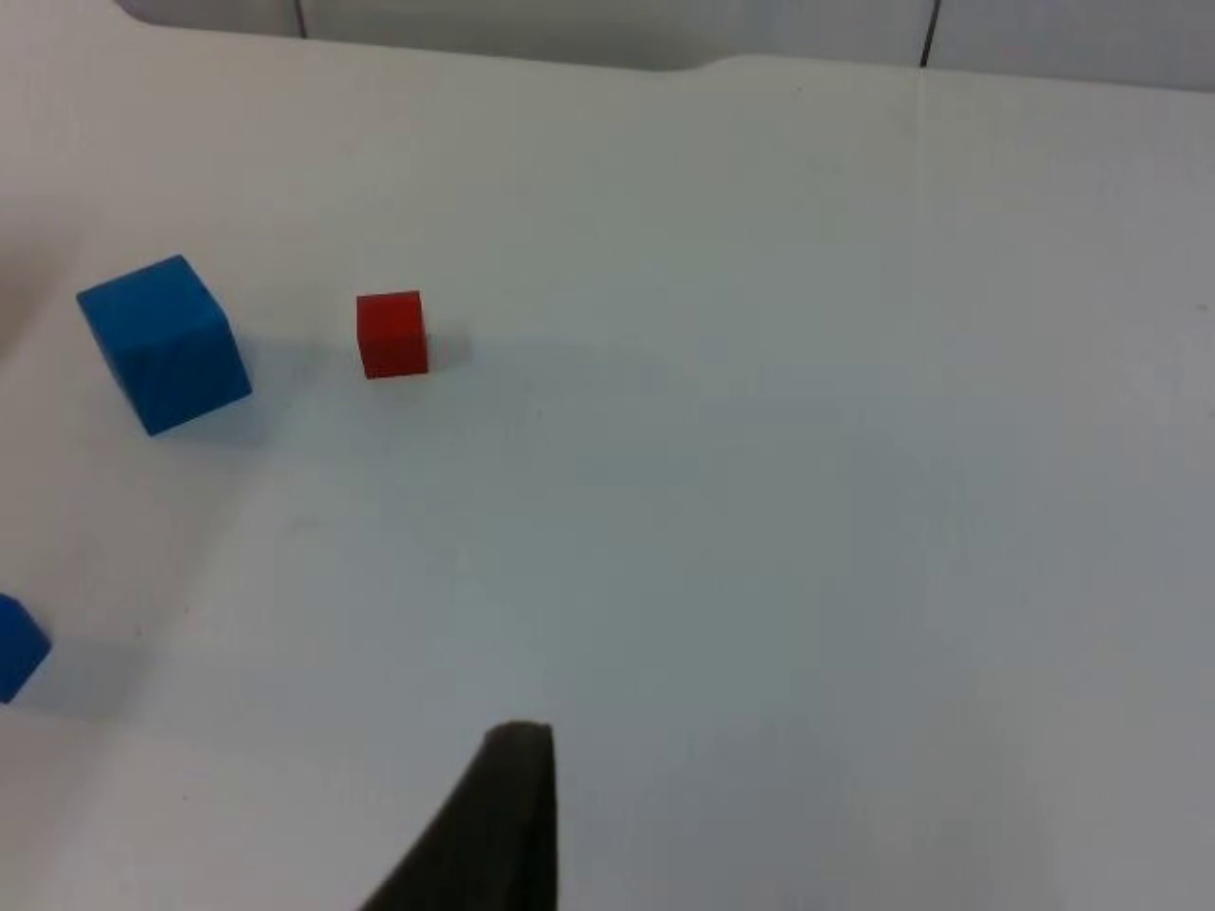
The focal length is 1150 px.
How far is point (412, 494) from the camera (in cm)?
50.5
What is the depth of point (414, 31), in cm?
76.0
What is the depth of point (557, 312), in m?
0.582
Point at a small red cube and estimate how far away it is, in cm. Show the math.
Location: (393, 336)
Opposite edges: (388, 293), (396, 376)
Size in the image = √((396 - 388)² + (376 - 293)²) = 83 px
Real size ≈ 3.9 cm
Depth = focal length · real size / size in the image = 1150 · 3.9 / 83 = 54.0 cm
